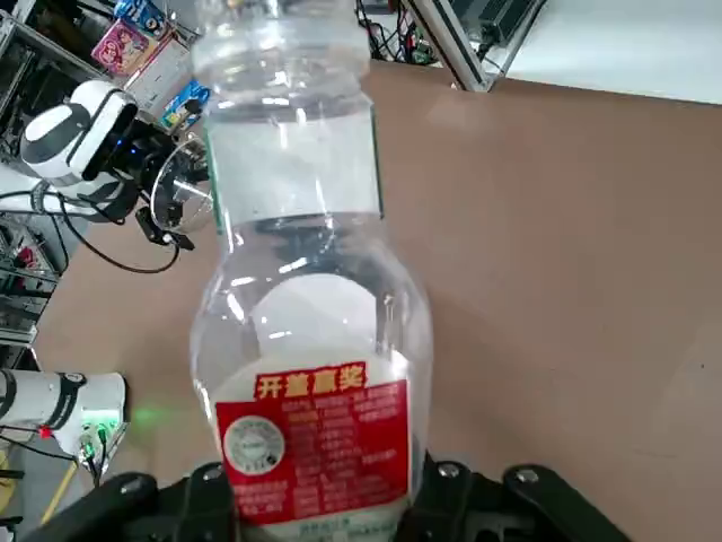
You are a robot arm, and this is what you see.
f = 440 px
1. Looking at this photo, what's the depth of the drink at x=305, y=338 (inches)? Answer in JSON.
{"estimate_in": 3.7}
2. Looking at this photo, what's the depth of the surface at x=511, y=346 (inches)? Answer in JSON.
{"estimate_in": 23.5}
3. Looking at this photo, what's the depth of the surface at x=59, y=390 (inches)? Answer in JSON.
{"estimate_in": 37.5}
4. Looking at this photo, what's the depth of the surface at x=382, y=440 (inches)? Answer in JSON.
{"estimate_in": 3.7}
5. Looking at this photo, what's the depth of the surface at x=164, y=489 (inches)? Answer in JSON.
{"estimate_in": 4.0}
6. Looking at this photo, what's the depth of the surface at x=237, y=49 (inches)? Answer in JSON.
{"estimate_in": 3.9}
